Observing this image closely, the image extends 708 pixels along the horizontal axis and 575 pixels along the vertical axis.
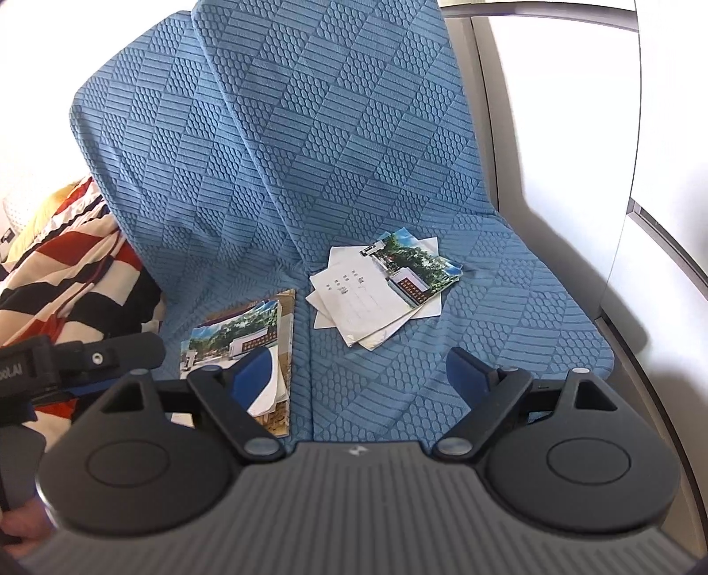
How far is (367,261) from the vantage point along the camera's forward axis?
54.8 cm

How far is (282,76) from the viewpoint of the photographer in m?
0.401

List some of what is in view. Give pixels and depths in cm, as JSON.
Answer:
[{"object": "blue quilted cover", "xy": [354, 132], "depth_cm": 46.5}]

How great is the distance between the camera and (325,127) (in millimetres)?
455

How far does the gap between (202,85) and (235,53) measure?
88mm

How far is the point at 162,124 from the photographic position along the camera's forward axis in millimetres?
444

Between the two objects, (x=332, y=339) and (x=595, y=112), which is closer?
(x=595, y=112)

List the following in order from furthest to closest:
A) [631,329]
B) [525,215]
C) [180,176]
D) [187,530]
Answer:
[525,215]
[180,176]
[631,329]
[187,530]

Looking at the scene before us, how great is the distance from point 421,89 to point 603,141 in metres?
0.276

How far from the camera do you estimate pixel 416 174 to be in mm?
519

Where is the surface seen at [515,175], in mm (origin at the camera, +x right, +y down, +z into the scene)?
(309, -195, 577)

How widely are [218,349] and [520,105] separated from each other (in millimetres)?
626

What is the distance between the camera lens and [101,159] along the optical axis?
0.457 metres

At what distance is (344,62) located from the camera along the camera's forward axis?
40.1cm

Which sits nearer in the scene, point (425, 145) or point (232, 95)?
point (232, 95)

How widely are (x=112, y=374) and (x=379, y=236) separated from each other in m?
0.507

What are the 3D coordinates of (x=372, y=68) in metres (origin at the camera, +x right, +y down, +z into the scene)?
(0.019, -0.300, 0.411)

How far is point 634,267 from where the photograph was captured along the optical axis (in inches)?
12.85
